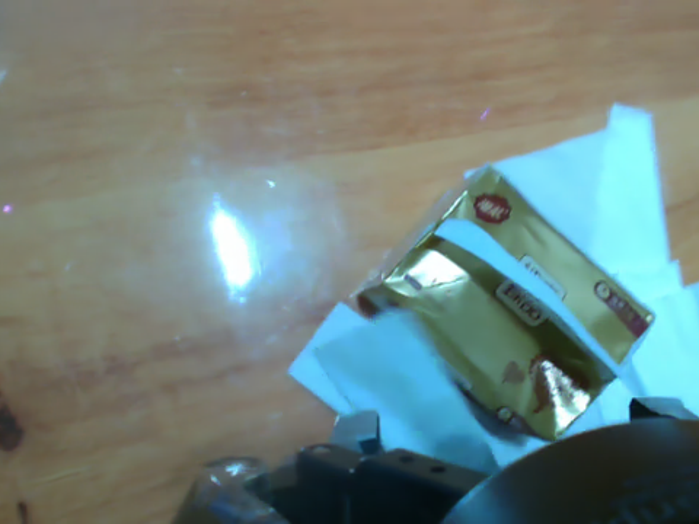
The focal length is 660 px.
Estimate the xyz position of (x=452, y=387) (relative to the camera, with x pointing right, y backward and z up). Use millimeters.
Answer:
(54, -345, -67)

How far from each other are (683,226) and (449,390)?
0.19 metres

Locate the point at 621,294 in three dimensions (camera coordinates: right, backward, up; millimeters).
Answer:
(137, -325, -16)

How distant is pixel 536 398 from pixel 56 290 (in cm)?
24.3

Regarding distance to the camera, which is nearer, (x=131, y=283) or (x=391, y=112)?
(x=131, y=283)

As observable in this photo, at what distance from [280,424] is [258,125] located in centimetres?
16.1

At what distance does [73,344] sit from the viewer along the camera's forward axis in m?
0.34

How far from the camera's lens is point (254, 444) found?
1.122 ft

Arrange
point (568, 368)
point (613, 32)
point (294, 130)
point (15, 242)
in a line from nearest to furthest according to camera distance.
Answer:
1. point (568, 368)
2. point (15, 242)
3. point (294, 130)
4. point (613, 32)

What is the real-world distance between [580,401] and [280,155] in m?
0.20

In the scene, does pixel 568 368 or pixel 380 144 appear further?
pixel 380 144

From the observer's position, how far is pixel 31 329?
333 millimetres

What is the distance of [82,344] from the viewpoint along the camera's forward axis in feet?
1.10

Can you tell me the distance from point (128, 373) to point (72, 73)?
159 millimetres

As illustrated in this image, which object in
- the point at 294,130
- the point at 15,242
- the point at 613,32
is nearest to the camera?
the point at 15,242

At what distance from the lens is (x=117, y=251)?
34.5cm

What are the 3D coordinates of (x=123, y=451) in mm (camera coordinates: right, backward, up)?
(-111, -332, -94)

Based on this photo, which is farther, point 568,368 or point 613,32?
point 613,32

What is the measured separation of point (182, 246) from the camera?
1.149 feet

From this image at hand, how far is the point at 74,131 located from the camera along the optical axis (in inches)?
13.76

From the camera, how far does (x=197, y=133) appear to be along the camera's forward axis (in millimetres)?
360

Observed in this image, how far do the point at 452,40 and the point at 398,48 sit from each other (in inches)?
1.36

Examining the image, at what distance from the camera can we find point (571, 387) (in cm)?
31.4
